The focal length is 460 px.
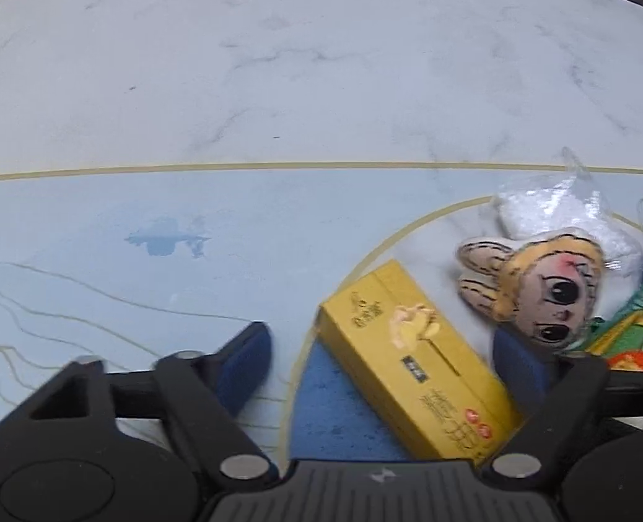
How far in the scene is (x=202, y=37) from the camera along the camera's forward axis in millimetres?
272

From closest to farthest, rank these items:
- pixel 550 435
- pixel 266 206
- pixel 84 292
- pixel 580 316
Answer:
pixel 550 435
pixel 580 316
pixel 84 292
pixel 266 206

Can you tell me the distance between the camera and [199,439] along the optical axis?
74 mm

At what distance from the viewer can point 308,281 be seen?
188mm

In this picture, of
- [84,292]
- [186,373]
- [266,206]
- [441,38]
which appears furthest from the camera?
[441,38]

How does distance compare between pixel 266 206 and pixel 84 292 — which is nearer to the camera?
pixel 84 292

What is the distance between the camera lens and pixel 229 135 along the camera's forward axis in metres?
0.226

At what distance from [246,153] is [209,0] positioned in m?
0.163

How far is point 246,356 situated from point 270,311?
5.2 cm

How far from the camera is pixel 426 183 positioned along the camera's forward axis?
21.9 cm

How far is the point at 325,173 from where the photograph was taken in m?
0.218

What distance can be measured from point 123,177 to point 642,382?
220 millimetres

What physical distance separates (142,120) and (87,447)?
7.99 inches

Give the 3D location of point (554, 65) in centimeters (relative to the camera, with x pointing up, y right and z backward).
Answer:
(14.4, 17.0, -29.0)

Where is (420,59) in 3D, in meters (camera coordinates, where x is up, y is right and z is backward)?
(0.130, 0.061, -0.274)

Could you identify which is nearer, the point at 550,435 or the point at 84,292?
the point at 550,435

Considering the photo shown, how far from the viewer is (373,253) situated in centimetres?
19.6

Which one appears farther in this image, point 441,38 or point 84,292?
point 441,38

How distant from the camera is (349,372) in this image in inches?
6.27

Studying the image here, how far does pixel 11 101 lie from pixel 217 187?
0.166 m

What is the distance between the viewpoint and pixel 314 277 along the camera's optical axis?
0.619 ft

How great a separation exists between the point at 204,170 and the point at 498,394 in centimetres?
16.1

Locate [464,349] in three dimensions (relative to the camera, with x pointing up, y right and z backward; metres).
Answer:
(-0.029, 0.045, -0.141)
